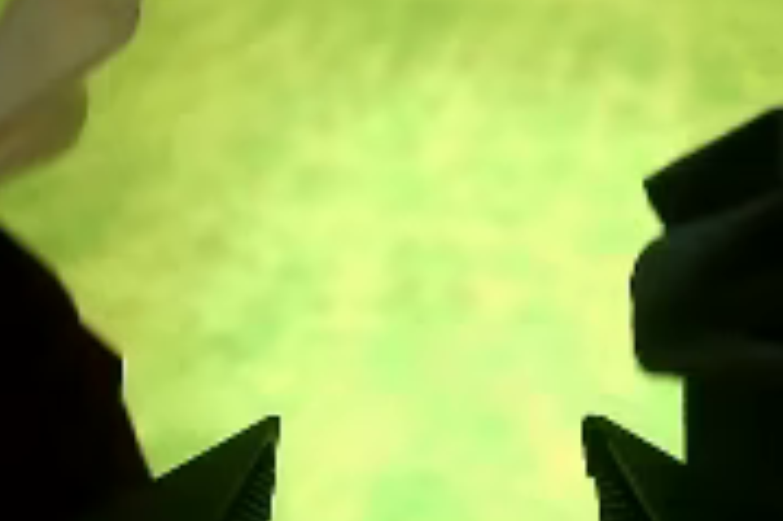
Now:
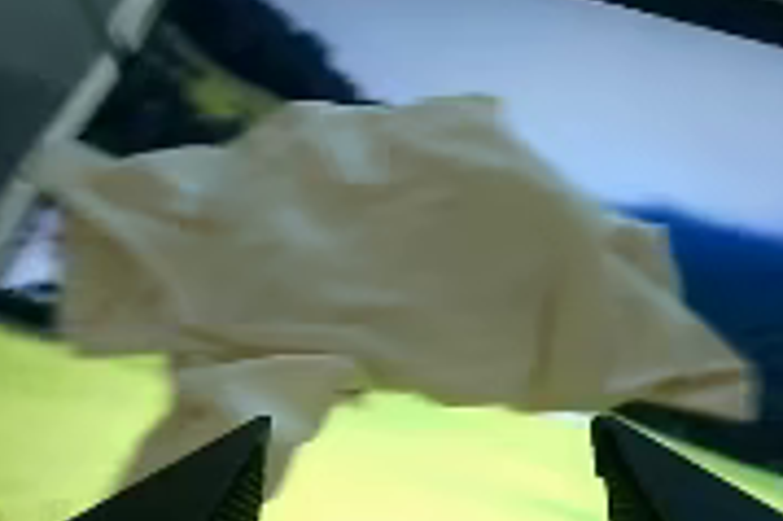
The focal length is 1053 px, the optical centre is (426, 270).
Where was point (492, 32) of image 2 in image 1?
out of view
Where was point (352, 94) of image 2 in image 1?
out of view
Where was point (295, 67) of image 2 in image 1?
out of view
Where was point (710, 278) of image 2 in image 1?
out of view
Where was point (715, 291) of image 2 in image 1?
out of view
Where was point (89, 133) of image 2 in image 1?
out of view
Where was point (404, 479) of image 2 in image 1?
out of view
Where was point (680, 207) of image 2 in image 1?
out of view
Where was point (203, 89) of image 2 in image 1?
out of view
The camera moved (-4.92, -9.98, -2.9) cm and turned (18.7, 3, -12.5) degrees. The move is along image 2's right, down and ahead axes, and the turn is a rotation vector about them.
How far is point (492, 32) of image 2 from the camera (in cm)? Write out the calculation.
In image 1: out of view, so can't triangulate
Estimated depth ≈ 73.0 cm
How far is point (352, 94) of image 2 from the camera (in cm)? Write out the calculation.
In image 1: out of view, so can't triangulate
Estimated depth ≈ 71.1 cm
